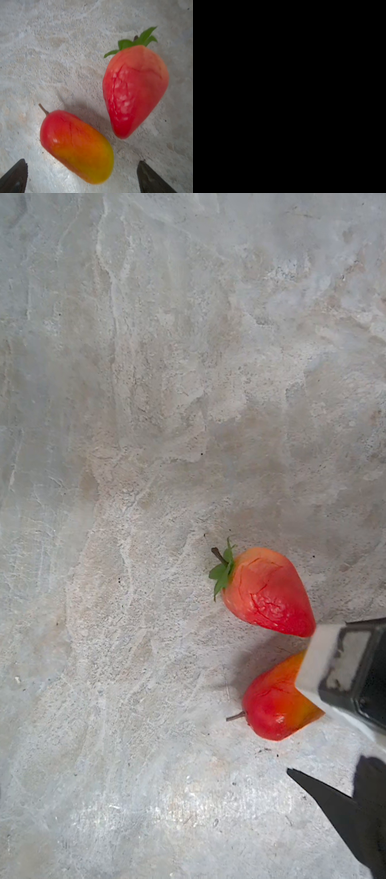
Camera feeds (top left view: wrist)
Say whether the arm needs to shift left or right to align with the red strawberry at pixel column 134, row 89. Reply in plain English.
Hmm, right.
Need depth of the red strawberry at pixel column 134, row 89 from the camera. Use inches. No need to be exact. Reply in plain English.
About 3 inches from the camera.
